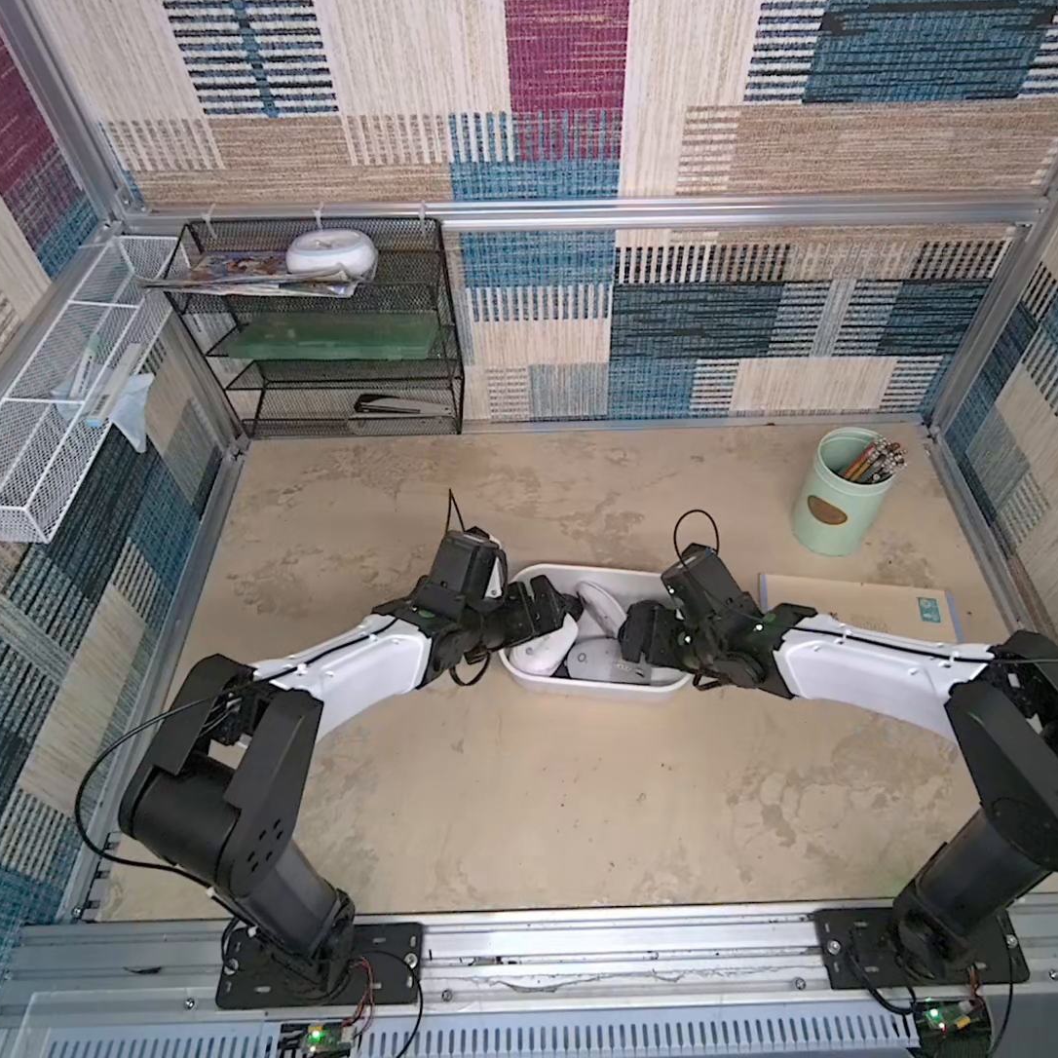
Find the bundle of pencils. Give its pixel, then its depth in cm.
(880, 460), 94.0 cm
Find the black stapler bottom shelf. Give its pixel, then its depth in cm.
(395, 404), 111.2 cm
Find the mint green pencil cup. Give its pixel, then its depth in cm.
(833, 513), 99.4 cm
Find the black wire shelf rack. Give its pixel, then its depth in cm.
(287, 375), 117.1 cm
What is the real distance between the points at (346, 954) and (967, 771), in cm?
55.7
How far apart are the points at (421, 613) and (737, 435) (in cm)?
70.0
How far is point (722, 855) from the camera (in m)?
0.81
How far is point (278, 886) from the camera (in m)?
0.55
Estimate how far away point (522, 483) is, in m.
1.15
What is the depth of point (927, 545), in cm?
107.1
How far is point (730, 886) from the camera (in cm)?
79.9
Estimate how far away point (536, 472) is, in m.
1.17
